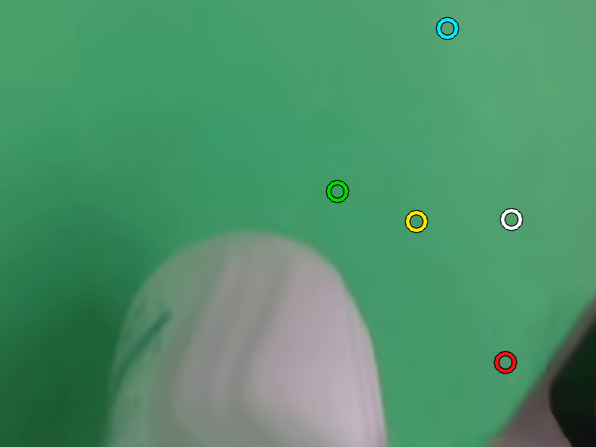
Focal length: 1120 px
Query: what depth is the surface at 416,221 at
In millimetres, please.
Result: approx. 541mm
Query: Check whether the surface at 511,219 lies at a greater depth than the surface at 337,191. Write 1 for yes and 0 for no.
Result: 1
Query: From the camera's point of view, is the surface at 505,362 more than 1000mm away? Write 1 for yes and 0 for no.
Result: 0
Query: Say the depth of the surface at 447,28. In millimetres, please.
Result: approx. 579mm
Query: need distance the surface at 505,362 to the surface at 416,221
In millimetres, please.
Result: approx. 90mm
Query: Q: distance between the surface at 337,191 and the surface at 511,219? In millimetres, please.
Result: approx. 126mm
